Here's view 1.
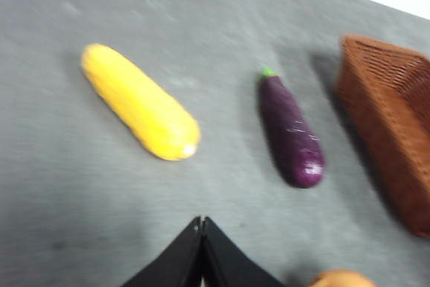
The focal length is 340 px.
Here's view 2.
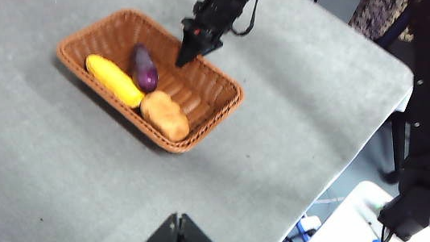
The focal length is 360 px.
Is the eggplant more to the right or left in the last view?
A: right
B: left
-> B: left
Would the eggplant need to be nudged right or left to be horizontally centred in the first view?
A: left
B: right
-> A: left
